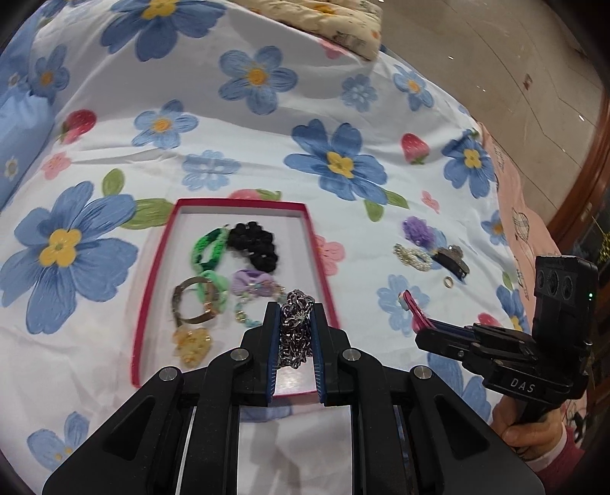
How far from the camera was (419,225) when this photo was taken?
0.455m

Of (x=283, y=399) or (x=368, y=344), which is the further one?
(x=368, y=344)

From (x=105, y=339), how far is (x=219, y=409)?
231 mm

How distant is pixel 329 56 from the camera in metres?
0.416

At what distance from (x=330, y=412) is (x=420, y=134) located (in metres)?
0.761

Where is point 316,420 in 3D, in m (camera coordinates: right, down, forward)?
(0.020, 0.153, 0.170)

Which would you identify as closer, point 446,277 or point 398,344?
point 398,344

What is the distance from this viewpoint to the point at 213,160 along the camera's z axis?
41.4cm

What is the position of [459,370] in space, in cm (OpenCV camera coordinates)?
(24.5, 17.8, 25.0)

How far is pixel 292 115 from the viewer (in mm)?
486

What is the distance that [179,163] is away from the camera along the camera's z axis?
1.289 ft

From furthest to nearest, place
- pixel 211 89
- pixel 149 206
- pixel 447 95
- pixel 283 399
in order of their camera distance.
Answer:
pixel 447 95 → pixel 211 89 → pixel 149 206 → pixel 283 399

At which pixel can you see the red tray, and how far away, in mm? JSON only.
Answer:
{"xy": [152, 274], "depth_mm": 241}

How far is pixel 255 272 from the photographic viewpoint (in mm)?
297

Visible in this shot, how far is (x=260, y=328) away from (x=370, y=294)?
0.865ft

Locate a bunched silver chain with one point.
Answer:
[295,327]

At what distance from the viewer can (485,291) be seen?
420 mm

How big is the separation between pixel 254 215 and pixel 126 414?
0.354 meters

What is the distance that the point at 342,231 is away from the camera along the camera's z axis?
1.312ft
